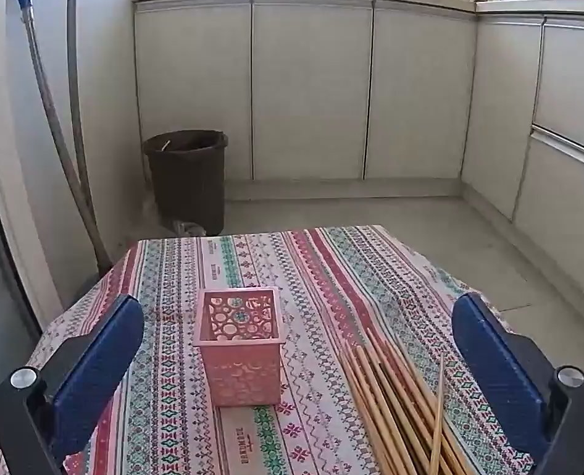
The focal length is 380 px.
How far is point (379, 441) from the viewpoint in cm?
31.7

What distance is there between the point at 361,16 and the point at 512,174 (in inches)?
28.00

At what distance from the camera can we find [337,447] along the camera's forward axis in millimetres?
317

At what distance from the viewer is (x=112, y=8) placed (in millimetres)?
867

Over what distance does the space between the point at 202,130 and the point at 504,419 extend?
1.249 metres

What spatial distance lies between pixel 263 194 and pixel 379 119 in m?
0.496

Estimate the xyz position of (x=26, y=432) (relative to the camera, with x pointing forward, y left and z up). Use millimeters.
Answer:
(51, 49, -38)

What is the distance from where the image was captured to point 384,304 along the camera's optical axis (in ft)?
1.603

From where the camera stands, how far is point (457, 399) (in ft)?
1.162

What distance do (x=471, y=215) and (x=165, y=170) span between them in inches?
42.95

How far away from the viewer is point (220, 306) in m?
0.373

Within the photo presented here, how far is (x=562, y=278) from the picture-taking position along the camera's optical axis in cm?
86.9

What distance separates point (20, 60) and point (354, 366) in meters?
0.696

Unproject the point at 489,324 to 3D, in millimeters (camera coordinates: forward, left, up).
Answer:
(89, -51, -24)

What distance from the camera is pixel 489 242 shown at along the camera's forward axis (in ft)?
3.784

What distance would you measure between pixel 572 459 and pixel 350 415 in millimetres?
337

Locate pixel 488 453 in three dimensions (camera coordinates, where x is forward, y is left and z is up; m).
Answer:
(0.290, -0.184, -0.215)

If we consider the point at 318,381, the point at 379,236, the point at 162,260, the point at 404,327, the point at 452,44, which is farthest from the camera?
the point at 452,44

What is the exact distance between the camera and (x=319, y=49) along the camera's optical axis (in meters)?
1.132

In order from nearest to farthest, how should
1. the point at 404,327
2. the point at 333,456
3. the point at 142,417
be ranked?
1. the point at 333,456
2. the point at 142,417
3. the point at 404,327

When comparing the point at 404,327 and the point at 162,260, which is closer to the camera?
the point at 404,327

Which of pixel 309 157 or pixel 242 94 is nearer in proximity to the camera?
pixel 242 94

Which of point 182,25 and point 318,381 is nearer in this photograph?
point 318,381
